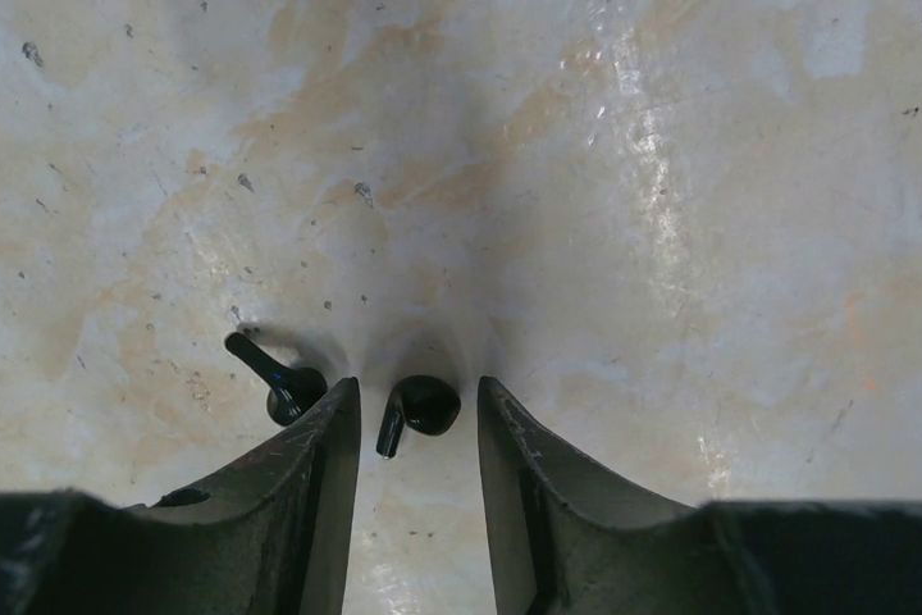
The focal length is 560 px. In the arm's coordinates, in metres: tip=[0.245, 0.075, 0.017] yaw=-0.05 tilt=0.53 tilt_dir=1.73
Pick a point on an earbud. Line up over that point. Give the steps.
Earbud: pixel (424, 400)
Spot straight below the gripper: (420, 383)
Offset right in the picture: about 0.001 m
Offset up in the picture: about -0.004 m
Picture right, in the arm's axes = (cos(yaw), sin(yaw)) = (cos(-0.05), sin(-0.05)) = (0.999, -0.050)
Picture up, in the arm's axes = (-sin(yaw), cos(yaw)) = (0.050, 0.999)
Move = offset right * picture right + offset up * picture up = 0.001 * (0.999, -0.050) + (-0.004) * (0.050, 0.999) = (0.001, -0.004) m
New position = tip + move = (0.245, 0.075) + (0.001, -0.004) = (0.246, 0.071) m
Distance to move = sqrt(0.001^2 + (-0.004)^2) = 0.004 m
Already lined up (within 0.02 m)? 0.004 < 0.02, so yes
